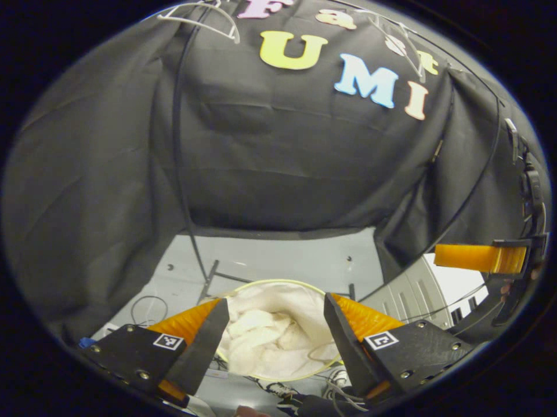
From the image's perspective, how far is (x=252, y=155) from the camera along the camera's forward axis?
92.4cm

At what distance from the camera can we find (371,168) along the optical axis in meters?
1.03

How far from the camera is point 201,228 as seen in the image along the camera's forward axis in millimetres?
1271

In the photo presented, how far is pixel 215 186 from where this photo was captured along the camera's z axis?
3.420ft

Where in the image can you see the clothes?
[275,336]

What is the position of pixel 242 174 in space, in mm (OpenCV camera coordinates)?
(-201, -215, 1001)

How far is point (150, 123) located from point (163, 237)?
0.87 metres

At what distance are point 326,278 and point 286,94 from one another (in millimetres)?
1227

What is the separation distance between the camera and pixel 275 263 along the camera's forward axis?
1.18 meters

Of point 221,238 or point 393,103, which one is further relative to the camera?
point 221,238

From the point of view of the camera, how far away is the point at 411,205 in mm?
1167

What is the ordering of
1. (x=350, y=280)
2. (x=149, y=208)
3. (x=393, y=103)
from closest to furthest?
(x=393, y=103)
(x=149, y=208)
(x=350, y=280)

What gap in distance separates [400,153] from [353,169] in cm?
36.0

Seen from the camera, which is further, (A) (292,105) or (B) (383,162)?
(B) (383,162)

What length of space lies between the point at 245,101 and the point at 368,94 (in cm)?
62.9

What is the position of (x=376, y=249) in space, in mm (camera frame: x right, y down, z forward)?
(772, 367, 1283)

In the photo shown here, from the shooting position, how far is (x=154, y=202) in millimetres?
956

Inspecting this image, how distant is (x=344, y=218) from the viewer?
1.32m
